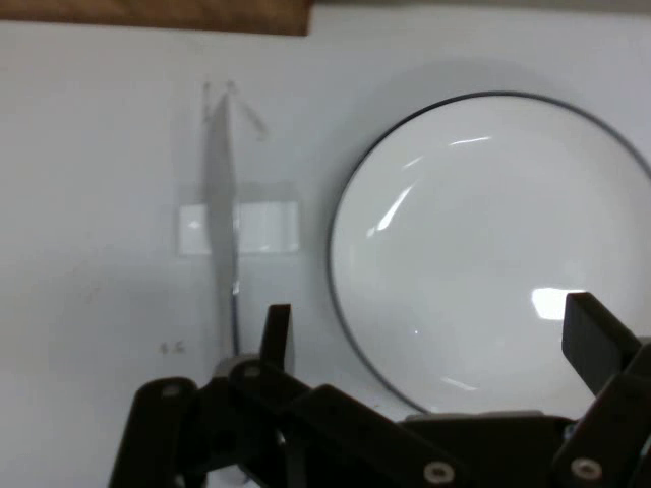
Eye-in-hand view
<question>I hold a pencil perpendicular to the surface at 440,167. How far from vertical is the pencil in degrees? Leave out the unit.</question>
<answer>22</answer>
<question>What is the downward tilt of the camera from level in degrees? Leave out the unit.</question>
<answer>82</answer>
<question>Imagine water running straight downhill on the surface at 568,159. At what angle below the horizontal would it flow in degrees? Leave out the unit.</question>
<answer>29</answer>
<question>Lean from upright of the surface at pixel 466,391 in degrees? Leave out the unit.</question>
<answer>71</answer>
